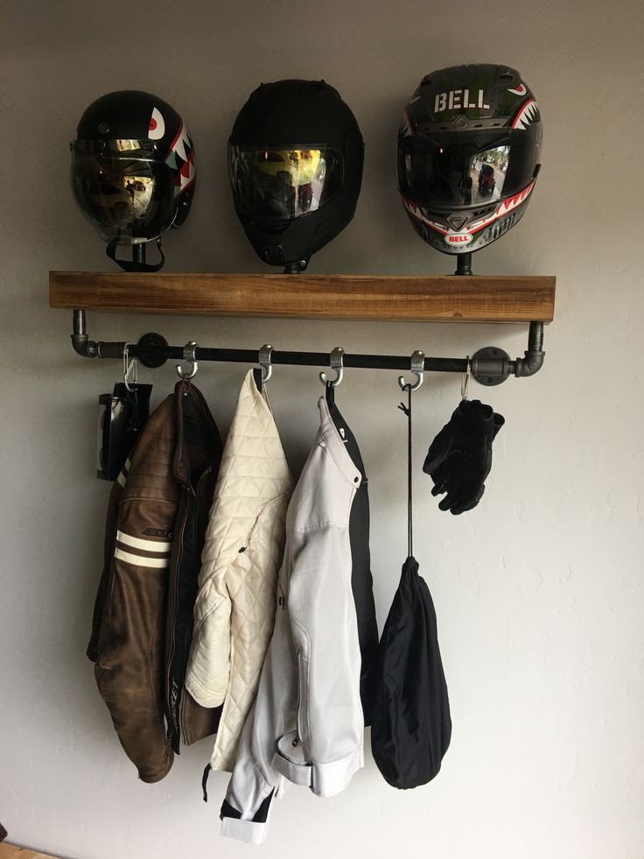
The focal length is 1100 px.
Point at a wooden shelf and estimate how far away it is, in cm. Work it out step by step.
Position in the image: (311, 296)
Opposite edges: (49, 289), (553, 299)
Span in the image = √((553 − 49)² + (299 − 289)²) = 504 px
Actual span ≈ 88.2 cm
Distance from the camera = focal length × actual span / span in the image = 1100 × 88.2 / 504 = 192.5 cm
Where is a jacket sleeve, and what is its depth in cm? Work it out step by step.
Position in the image: (136, 630)
Opposite edges: (125, 489), (143, 780)
Span in the image = √((143 − 125)² + (780 − 489)²) = 292 px
Actual span ≈ 54.4 cm
Distance from the camera = focal length × actual span / span in the image = 1100 × 54.4 / 292 = 204.9 cm
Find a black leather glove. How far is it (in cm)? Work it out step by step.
Position in the image: (463, 455)
Opposite edges: (448, 509), (479, 399)
Span in the image = √((479 − 448)² + (509 − 399)²) = 114 px
Actual span ≈ 19.7 cm
Distance from the camera = focal length × actual span / span in the image = 1100 × 19.7 / 114 = 190.1 cm
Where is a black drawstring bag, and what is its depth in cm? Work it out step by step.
Position in the image: (409, 679)
Opposite edges: (406, 788), (409, 389)
Span in the image = √((409 − 406)² + (788 − 389)²) = 399 px
Actual span ≈ 71.7 cm
Distance from the camera = focal length × actual span / span in the image = 1100 × 71.7 / 399 = 197.7 cm
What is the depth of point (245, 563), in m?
1.992
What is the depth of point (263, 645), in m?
2.016
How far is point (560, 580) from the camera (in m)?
2.082
